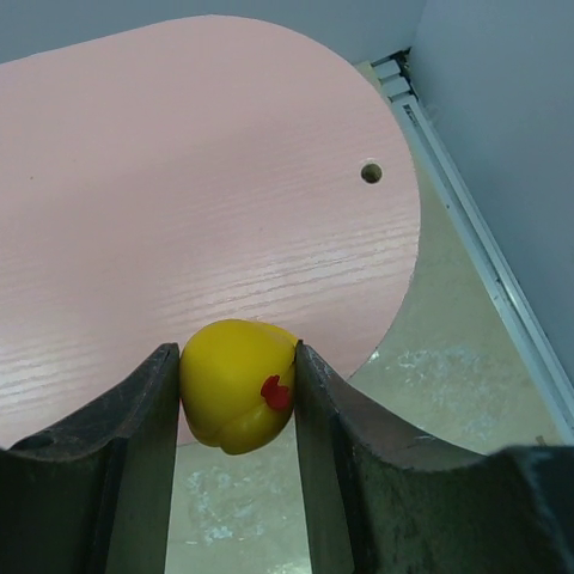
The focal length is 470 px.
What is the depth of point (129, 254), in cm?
19.3
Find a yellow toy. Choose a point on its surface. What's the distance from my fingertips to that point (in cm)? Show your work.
Where the fingertips would meet: pixel (237, 351), depth ≈ 14.9 cm
Yellow toy: pixel (236, 365), depth ≈ 12.5 cm
Forward = object depth − fingertip depth = 12.5 − 14.9 = -2.4 cm
Right of the fingertips ≈ 0.0 cm
Down from the fingertips ≈ 0.1 cm
Total distance = √(forward² + right² + down²) = √((-2.4)² + 0.0² + 0.1²) = 2.4 cm
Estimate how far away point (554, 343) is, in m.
0.52
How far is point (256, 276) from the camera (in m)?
0.18
